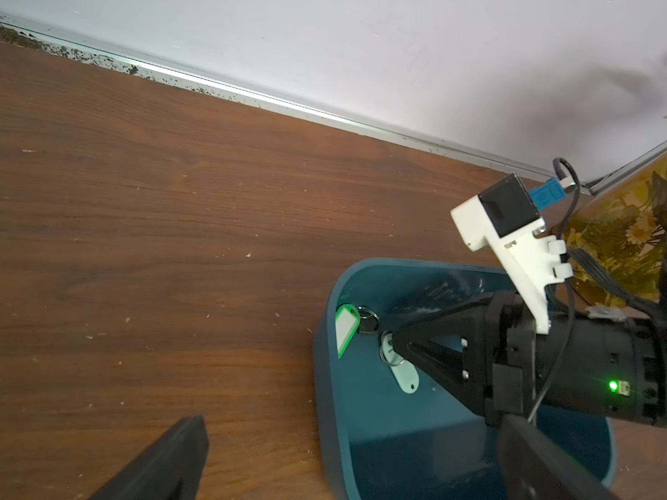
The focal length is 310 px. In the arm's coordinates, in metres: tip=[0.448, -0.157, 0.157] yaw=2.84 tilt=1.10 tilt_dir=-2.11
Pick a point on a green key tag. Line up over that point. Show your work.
Green key tag: pixel (347, 320)
Where the gripper would land: (255, 444)
Gap right in the image ~ 0.057 m
Gap up in the image ~ 0.082 m
Image right, in the arm's axes = (cos(yaw), sin(yaw)) = (cos(2.84), sin(2.84)) = (-0.955, 0.297)
Image up, in the arm's axes = (-sin(yaw), cos(yaw)) = (-0.297, -0.955)
Move = gap right * image right + gap up * image up = 0.057 * (-0.955, 0.297) + 0.082 * (-0.297, -0.955) = (-0.079, -0.061) m
Target = tip + move = (0.448, -0.157) + (-0.079, -0.061) = (0.369, -0.218) m
Length of the move = sqrt((-0.079)**2 + (-0.061)**2) = 0.100 m
Already lined up (within 0.02 m)? 0.100 >= 0.02, so no
